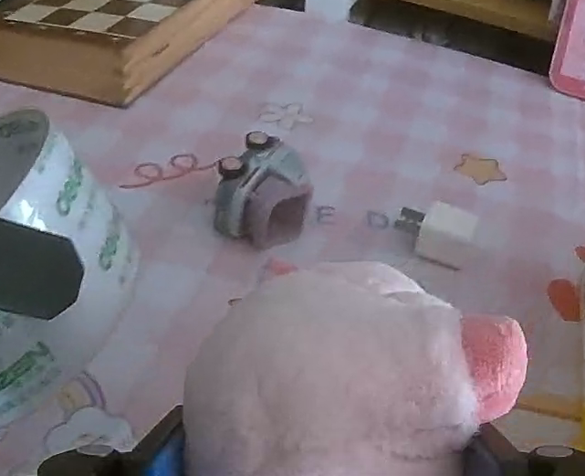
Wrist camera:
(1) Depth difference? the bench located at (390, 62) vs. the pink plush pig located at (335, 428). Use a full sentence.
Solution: Subtracting the depth of the pink plush pig located at (335, 428) from that of the bench located at (390, 62) gives 45.6 cm.
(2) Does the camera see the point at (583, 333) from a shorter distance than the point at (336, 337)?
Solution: no
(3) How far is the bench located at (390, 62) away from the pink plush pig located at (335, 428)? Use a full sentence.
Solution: The estimated distance from the pink plush pig located at (335, 428) to the bench located at (390, 62) is 49.7 cm.
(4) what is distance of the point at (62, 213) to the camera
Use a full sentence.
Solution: The point at (62, 213) has a depth from the camera of 15.1 cm.
